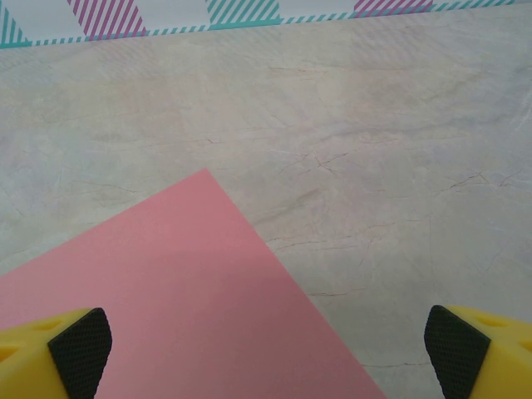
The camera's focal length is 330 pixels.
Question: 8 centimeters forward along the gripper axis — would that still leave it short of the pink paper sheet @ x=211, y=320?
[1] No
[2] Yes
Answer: 1

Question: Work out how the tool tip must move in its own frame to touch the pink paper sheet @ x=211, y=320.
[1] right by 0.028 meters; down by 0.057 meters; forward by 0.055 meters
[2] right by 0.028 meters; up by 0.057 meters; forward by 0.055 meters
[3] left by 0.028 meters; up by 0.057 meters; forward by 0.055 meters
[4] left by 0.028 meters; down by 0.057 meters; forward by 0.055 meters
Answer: 4

